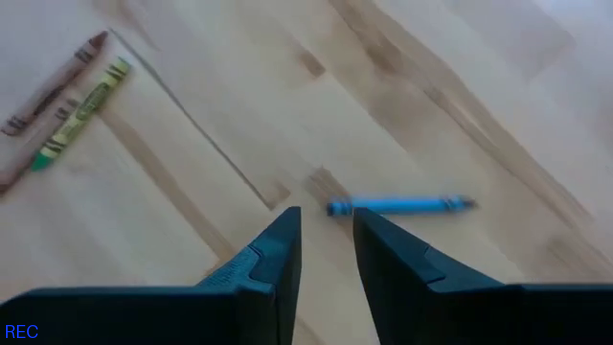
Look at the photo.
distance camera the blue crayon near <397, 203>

0.194 m

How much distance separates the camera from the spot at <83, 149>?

0.204 m

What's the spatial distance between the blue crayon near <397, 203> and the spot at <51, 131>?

0.231 m

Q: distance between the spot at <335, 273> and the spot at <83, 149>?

0.181 m

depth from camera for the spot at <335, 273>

0.191 m

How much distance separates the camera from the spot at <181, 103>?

0.204 m

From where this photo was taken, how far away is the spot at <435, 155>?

0.196 m

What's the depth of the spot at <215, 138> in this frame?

0.201 m

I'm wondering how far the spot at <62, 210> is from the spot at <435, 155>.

0.241 m

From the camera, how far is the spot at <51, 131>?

0.205 m

